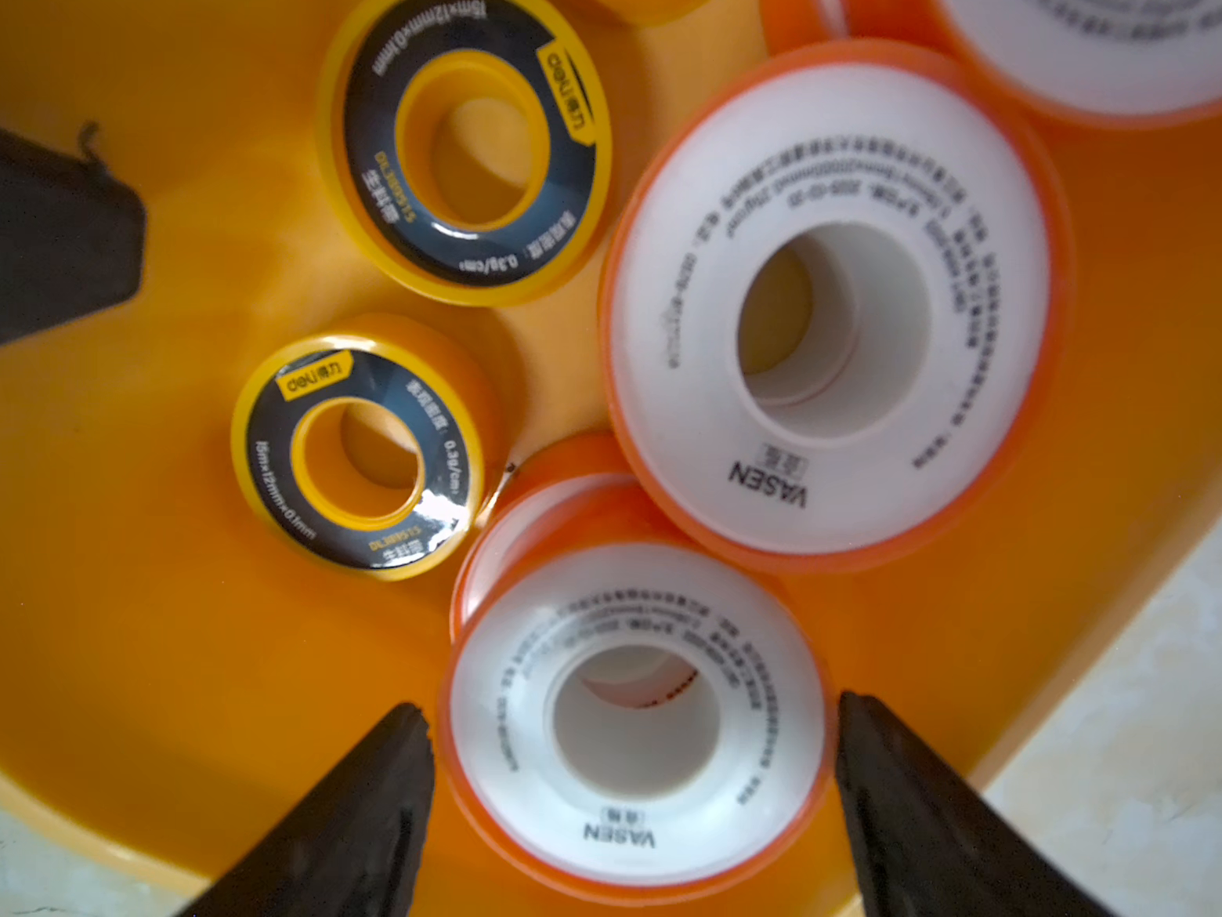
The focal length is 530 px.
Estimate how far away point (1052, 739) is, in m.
0.170
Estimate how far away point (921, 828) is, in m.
0.071
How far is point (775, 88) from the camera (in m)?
0.073
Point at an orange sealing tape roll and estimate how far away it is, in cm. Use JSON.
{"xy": [638, 797], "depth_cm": 9.5}
